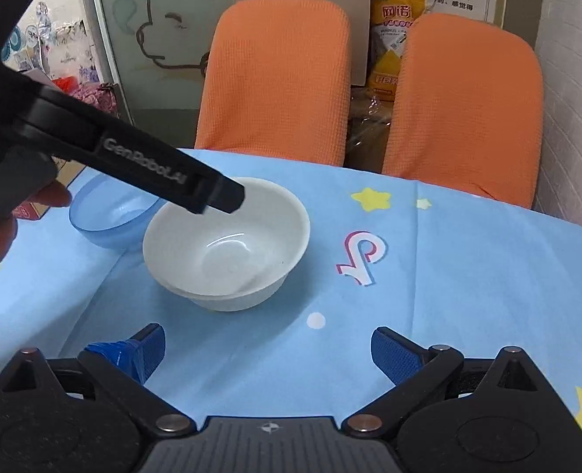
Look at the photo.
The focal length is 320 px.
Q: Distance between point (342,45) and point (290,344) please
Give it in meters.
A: 0.617 meters
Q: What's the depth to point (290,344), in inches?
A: 7.8 inches
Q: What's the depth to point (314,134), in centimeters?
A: 69.7 centimeters
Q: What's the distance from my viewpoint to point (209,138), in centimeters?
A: 79.9 centimeters
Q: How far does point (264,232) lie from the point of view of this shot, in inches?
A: 10.0 inches
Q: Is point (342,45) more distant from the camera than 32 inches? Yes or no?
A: no
